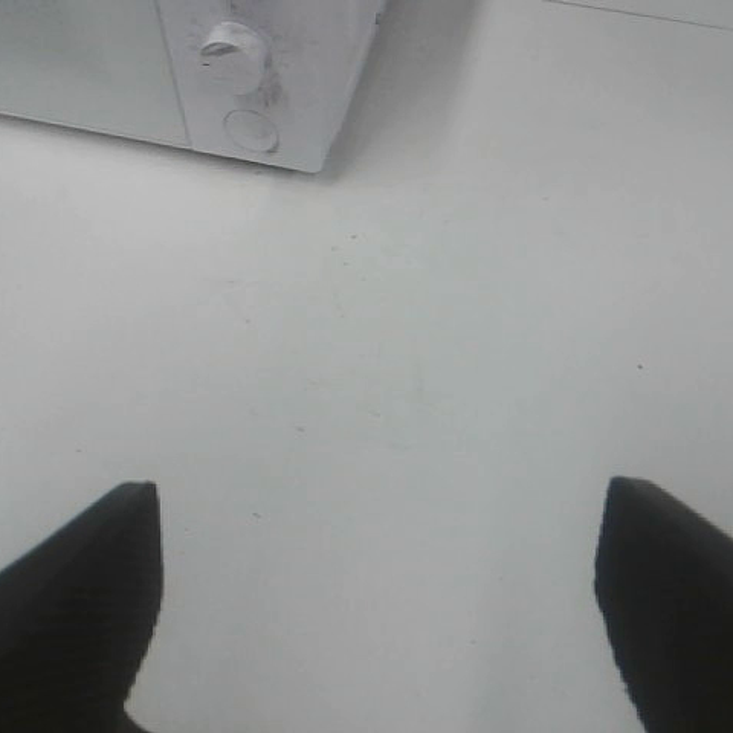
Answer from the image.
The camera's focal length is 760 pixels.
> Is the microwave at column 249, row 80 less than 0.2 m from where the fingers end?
No
